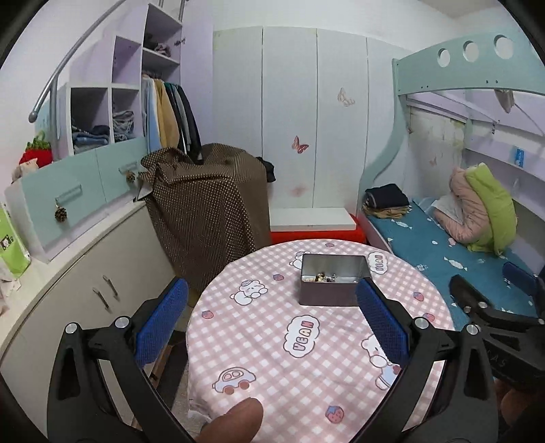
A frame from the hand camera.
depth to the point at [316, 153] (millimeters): 1466
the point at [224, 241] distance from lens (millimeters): 885
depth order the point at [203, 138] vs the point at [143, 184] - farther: point at [203, 138]
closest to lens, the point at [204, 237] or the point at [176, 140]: point at [204, 237]
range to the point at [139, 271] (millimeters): 767
